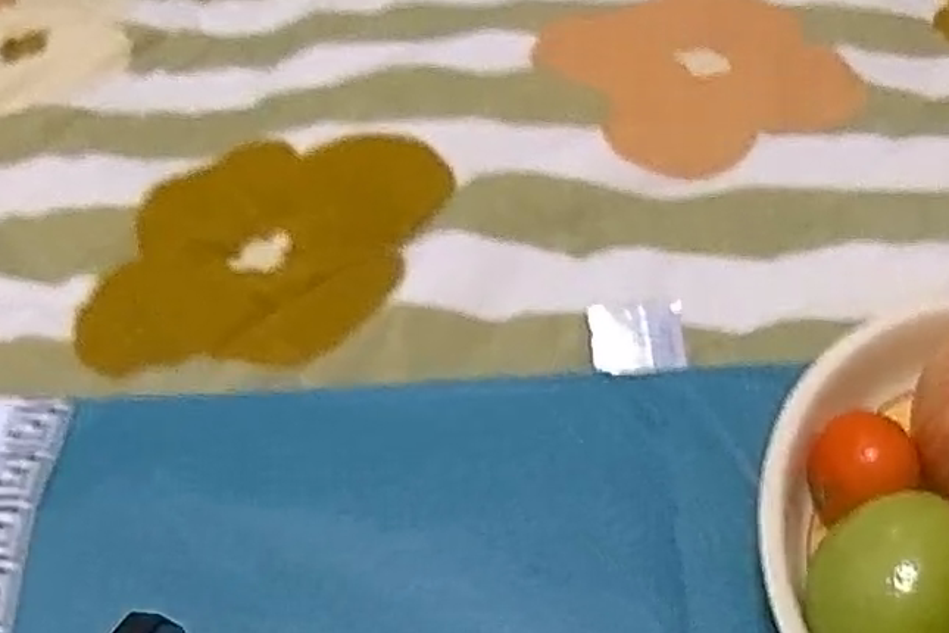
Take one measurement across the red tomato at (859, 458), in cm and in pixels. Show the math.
Real size ≈ 3.3 cm
Opposite edges: (809, 480), (909, 437)
Apparent size = √((909 - 809)² + (480 - 437)²) = 109 px
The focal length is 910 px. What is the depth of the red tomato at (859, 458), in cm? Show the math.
Depth = focal length · real size / apparent size = 910 · 3.3 / 109 = 27.6 cm
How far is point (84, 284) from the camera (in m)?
0.624
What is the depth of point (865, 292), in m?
0.613
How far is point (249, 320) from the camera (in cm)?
58.8
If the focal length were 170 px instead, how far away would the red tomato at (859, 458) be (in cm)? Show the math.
Depth = focal length · real size / apparent size = 170 · 3.3 / 109 = 5.1 cm
